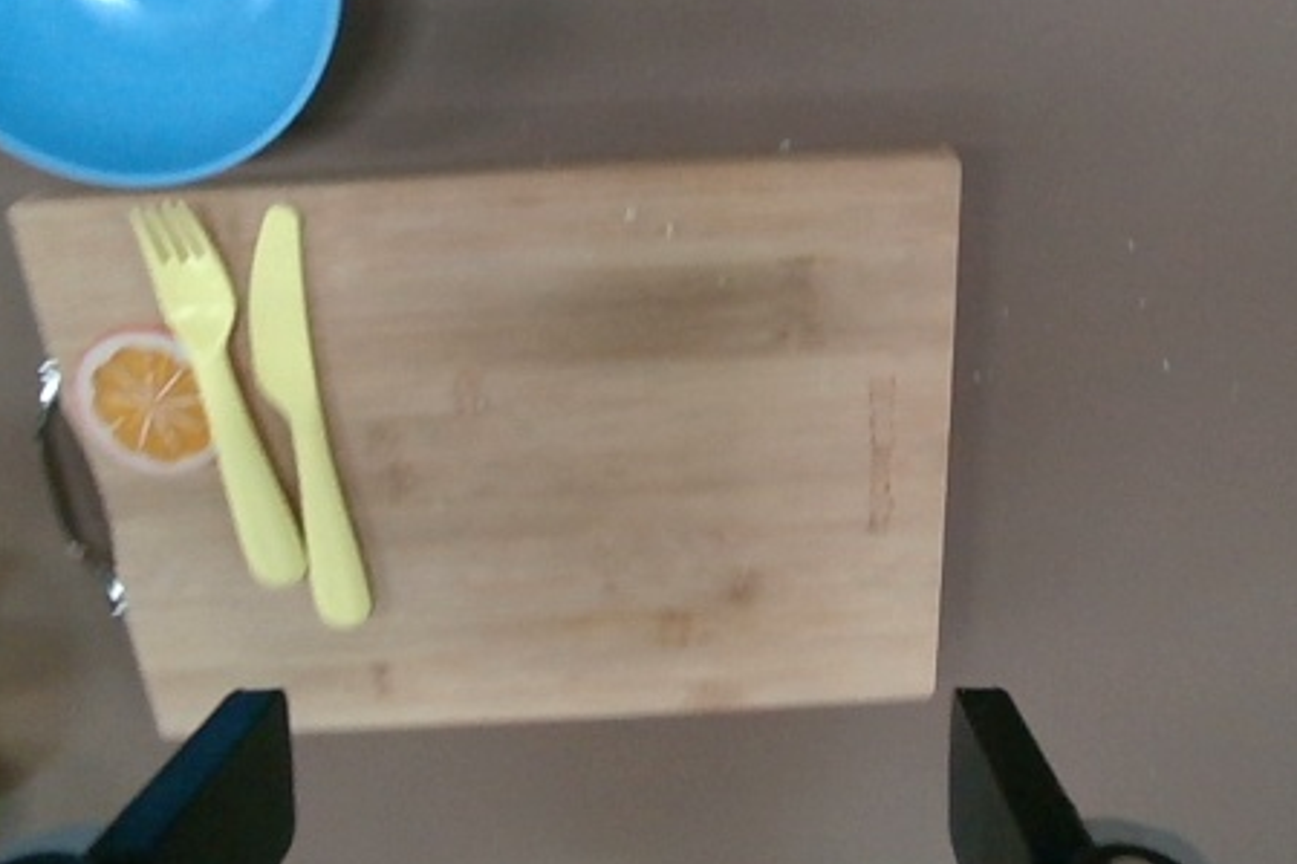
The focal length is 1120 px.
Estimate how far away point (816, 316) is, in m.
0.407
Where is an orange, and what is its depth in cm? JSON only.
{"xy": [137, 385], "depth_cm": 40.4}
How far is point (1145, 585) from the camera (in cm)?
47.4
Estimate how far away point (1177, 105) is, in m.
0.398
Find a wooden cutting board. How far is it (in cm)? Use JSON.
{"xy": [636, 400], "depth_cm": 41.7}
